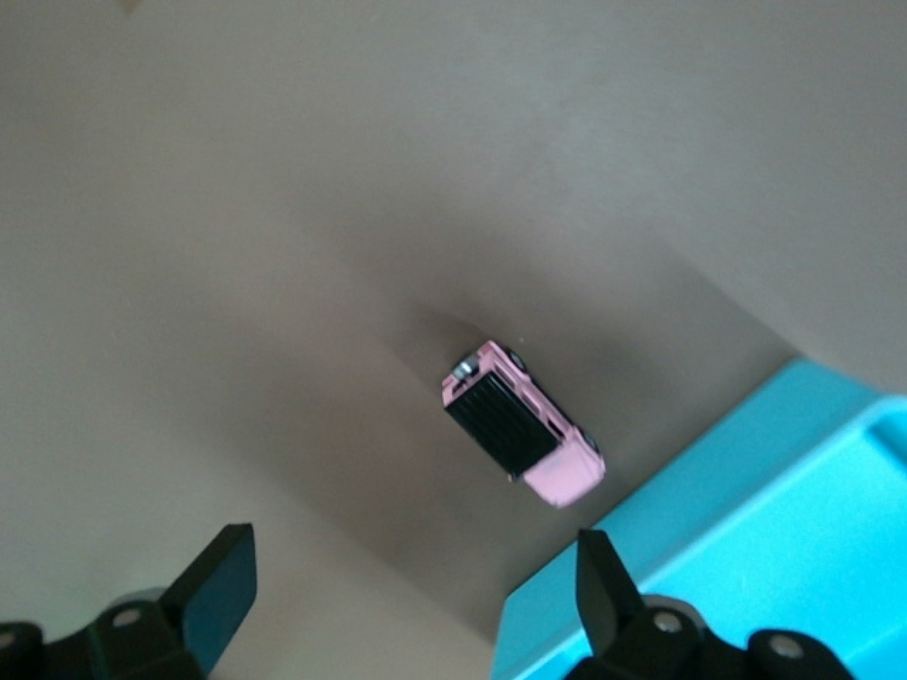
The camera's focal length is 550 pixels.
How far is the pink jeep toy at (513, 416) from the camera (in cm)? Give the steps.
Physical size ~ 12.2 cm
Edges: (461, 361), (586, 492)
Size in pixels = sqrt((586 - 461)**2 + (492 - 361)**2) = 181 px
Distance from the camera = focal length * physical size / size in pixels = 550 * 12.2 / 181 = 37.1 cm
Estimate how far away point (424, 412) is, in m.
0.415
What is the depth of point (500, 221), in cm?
37.1
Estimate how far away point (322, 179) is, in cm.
37.7
